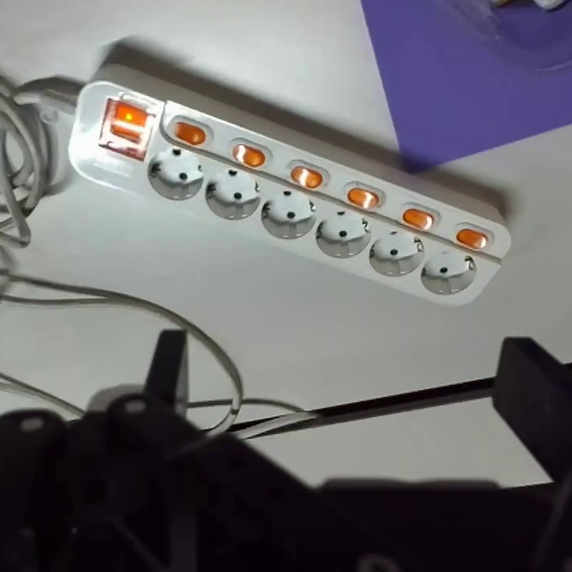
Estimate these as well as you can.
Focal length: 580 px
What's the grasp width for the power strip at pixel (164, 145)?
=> 8.1 centimetres
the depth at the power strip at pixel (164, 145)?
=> 38.9 centimetres
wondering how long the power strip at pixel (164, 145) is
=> 31.3 centimetres
